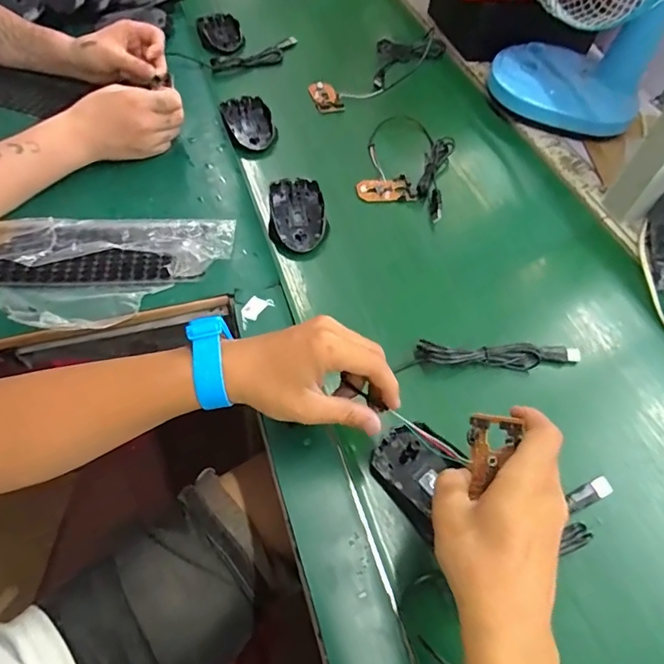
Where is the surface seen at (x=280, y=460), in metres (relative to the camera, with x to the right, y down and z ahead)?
(-0.041, 0.103, 0.397)

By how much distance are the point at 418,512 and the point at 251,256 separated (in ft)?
0.98

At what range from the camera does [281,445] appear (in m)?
0.40

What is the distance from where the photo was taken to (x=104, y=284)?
1.566 feet

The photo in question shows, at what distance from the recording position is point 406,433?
41.9cm

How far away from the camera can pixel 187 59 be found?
2.417 feet

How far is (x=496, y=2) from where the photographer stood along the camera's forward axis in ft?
2.47

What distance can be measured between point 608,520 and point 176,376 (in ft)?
1.16

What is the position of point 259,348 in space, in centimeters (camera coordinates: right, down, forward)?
(-5.1, 1.1, 34.8)

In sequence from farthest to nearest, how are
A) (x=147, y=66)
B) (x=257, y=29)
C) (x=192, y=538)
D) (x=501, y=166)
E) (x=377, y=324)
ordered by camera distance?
(x=257, y=29)
(x=501, y=166)
(x=377, y=324)
(x=147, y=66)
(x=192, y=538)

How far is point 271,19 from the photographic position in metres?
1.06

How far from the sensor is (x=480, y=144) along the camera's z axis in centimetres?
90.4

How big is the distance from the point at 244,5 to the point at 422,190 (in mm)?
710

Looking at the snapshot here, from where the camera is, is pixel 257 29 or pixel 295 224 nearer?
pixel 295 224

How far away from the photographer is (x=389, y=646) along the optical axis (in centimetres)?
32.5

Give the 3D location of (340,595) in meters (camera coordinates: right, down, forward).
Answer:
(0.006, 0.180, 0.340)

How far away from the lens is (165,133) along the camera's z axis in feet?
1.91

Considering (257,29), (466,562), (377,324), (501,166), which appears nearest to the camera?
(466,562)

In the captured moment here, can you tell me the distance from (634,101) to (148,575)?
2.782 feet

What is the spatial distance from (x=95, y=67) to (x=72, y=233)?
0.28m

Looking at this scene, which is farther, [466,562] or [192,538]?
[192,538]

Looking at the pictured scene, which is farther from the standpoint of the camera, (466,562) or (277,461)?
(277,461)

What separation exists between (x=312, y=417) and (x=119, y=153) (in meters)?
0.41
